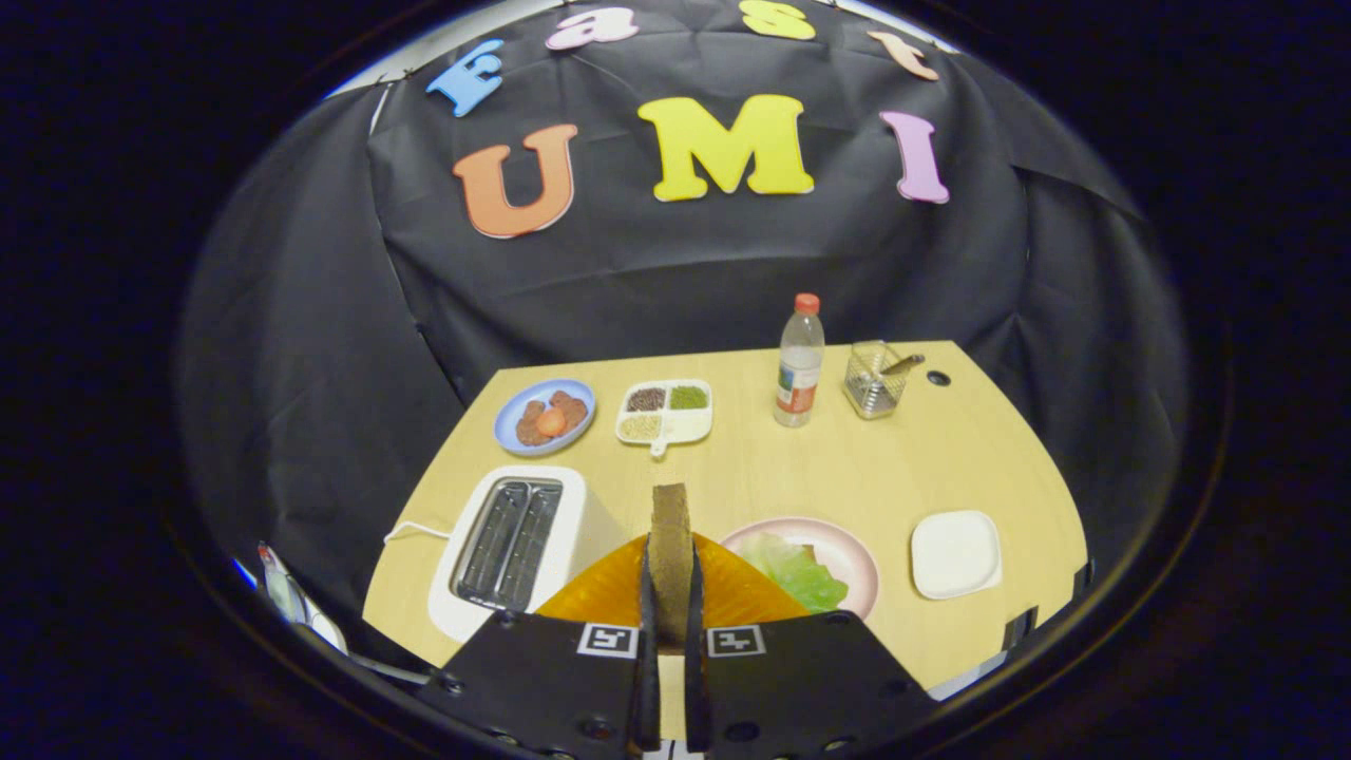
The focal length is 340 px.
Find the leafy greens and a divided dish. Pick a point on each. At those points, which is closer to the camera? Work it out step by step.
Leafy greens: pixel (794, 569), depth ≈ 30.1 cm
Divided dish: pixel (666, 412), depth ≈ 57.4 cm
Comparison: 30.1 < 57.4
Answer: leafy greens
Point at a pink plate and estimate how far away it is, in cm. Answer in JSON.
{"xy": [843, 549], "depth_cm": 32.3}
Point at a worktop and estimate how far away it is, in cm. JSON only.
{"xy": [843, 464], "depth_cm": 45.3}
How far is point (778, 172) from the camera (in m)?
0.585
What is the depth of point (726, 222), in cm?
67.5
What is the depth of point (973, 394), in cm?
52.2
